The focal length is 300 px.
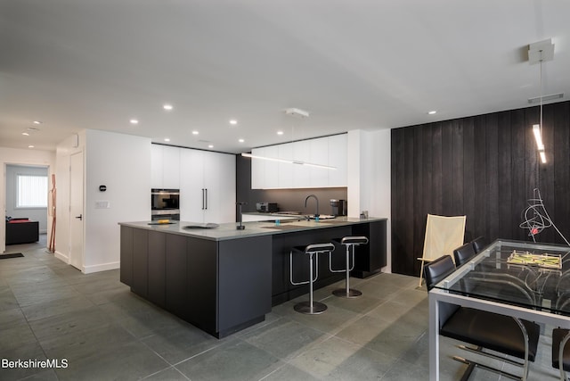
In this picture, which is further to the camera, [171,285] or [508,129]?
[508,129]

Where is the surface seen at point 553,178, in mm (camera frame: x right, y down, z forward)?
(3381, -146, 3715)

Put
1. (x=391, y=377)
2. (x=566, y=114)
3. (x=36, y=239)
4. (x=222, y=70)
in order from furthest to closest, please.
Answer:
(x=36, y=239), (x=566, y=114), (x=222, y=70), (x=391, y=377)

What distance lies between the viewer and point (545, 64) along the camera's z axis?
264cm

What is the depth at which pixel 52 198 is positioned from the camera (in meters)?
7.17

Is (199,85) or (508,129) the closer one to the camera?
(199,85)

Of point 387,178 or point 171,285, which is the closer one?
point 171,285

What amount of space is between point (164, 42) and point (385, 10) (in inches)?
62.8

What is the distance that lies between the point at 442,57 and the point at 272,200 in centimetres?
532

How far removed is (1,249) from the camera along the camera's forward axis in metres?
6.83

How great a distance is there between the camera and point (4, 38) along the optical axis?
217 centimetres

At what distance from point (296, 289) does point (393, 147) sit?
2.98 m

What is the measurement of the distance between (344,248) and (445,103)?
8.17ft

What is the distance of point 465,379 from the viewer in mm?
2076

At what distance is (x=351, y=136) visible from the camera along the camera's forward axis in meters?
5.31

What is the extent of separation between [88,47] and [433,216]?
4627 millimetres

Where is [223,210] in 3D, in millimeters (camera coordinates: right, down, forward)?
(-1638, 518, 7805)

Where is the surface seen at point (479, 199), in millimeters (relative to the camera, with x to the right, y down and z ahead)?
(2827, 129, 4285)

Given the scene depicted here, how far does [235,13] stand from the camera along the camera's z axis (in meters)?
1.90

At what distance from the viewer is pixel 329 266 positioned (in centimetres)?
432

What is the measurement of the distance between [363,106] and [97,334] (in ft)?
12.8

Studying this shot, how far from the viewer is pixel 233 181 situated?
8078mm

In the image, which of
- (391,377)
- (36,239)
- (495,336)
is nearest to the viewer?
(495,336)
